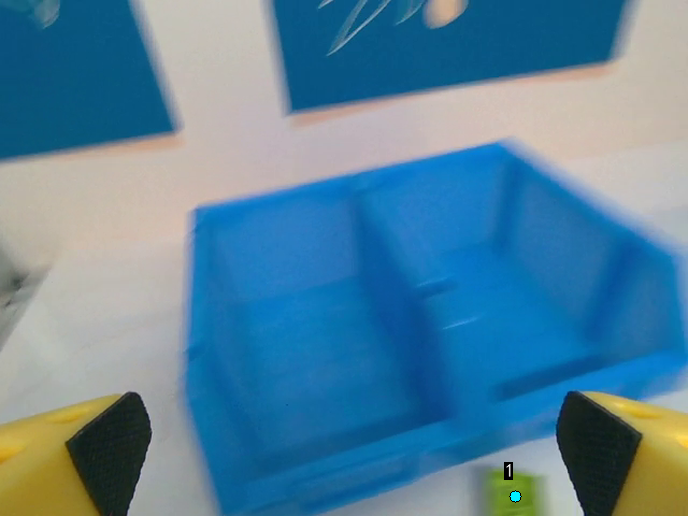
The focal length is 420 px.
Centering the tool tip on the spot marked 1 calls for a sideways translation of 10.2 cm to the right.
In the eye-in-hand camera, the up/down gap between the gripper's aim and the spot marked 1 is 16.9 cm down.
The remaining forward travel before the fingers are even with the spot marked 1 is 9.8 cm.
